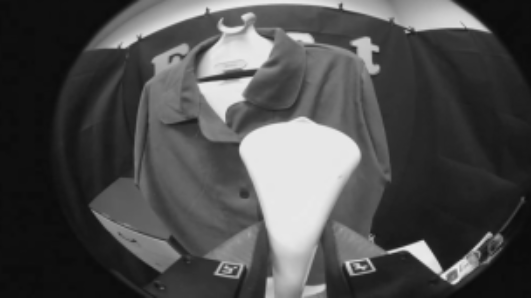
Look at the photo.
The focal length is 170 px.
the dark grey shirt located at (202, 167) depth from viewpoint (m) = 0.258
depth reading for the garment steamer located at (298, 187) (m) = 0.119
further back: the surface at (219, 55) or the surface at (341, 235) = surface at (219, 55)
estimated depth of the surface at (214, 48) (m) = 0.225
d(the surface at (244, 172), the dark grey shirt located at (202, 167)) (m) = 0.072
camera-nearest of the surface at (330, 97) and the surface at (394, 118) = surface at (330, 97)
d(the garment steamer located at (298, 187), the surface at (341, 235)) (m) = 0.052
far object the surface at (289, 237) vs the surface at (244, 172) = surface at (244, 172)
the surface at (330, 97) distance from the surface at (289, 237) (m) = 0.196
